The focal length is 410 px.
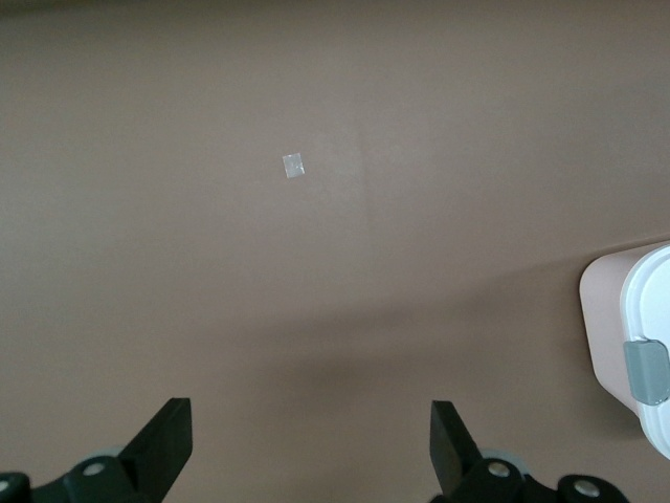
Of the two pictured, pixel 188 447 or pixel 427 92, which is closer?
pixel 188 447

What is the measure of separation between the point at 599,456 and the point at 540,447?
8.0cm

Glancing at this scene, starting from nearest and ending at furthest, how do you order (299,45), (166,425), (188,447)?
(166,425), (188,447), (299,45)

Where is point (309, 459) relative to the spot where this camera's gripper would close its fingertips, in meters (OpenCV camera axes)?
(-0.031, 0.228, 0.411)

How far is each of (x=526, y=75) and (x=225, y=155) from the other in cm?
39.0

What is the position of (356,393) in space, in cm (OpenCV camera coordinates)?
(2.5, 19.0, 56.2)

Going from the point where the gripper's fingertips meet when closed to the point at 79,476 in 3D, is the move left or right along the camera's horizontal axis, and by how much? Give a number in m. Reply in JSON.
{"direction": "left", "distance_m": 0.055}

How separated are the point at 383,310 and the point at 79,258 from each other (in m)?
0.416

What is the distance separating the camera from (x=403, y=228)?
0.525 m

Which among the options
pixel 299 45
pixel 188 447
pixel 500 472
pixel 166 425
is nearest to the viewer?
pixel 500 472

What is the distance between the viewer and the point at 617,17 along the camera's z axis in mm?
492

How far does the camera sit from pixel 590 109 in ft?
1.649

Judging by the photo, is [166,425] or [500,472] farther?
[166,425]

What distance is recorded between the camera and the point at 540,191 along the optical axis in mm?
514

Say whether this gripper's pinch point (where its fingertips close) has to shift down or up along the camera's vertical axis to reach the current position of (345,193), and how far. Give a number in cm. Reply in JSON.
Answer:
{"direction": "up", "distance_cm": 14.3}

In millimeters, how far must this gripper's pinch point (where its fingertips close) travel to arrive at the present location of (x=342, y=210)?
380

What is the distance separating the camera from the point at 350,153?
515mm

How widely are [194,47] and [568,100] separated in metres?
0.475

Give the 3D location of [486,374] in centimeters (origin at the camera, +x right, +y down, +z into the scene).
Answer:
(20.1, 16.1, 54.9)

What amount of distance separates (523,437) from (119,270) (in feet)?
1.962

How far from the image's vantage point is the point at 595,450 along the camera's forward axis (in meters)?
0.553

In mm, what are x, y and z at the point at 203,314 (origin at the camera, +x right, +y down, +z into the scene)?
(-183, 80, 550)

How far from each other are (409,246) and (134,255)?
366mm

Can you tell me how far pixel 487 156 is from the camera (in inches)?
20.12

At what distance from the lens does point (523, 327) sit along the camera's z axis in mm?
538

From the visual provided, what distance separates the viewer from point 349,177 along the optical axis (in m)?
0.518
